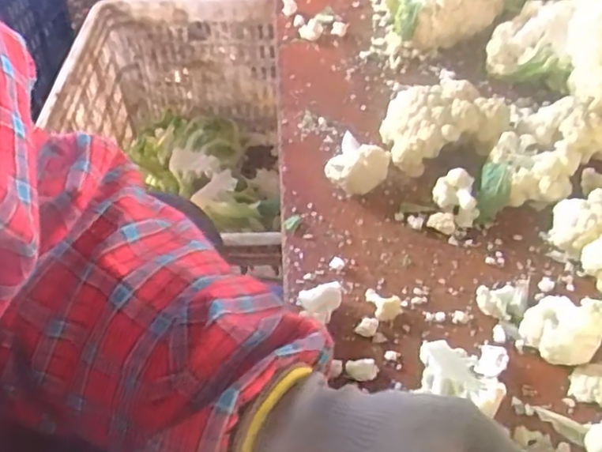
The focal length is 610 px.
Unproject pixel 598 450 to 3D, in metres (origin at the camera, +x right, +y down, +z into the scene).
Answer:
(0.172, 0.129, 0.354)

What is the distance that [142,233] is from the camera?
29.2cm

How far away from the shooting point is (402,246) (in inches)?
19.36

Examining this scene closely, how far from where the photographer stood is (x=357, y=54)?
688 mm

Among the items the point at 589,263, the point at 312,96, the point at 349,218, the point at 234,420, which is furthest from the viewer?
the point at 312,96

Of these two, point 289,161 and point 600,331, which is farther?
point 289,161

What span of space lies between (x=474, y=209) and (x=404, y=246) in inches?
2.58

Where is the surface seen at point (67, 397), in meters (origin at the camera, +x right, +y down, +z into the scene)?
(-0.106, 0.078, 0.278)

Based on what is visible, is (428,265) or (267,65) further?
(267,65)

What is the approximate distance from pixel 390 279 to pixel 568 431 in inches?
6.23

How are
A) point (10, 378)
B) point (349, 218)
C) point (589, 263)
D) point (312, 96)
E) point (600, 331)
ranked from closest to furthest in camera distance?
1. point (10, 378)
2. point (600, 331)
3. point (589, 263)
4. point (349, 218)
5. point (312, 96)

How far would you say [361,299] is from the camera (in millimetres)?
455

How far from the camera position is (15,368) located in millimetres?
281

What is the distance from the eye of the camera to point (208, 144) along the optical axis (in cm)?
98.6

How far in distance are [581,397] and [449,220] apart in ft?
0.55

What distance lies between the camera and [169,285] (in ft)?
0.89

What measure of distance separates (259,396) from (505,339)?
0.25 metres

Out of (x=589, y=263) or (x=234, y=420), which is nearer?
(x=234, y=420)

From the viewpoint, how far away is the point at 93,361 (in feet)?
0.86

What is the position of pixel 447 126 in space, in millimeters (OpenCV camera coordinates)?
(126, -86, 525)

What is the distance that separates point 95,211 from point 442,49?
0.51 meters

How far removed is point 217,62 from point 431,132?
582 mm

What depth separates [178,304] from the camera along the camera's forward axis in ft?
0.88
